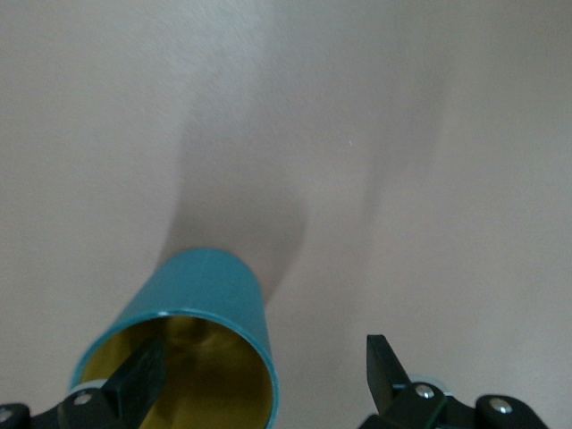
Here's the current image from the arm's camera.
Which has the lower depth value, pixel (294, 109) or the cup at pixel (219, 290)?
The cup at pixel (219, 290) is closer.

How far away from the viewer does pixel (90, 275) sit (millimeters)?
Around 208 mm.

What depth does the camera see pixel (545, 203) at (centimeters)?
Roughly 23.7 cm.

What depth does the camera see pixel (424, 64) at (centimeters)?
It's about 21.0 cm away.

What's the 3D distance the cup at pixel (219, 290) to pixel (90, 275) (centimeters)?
10.7 cm or so.

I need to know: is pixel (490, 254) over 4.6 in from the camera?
yep

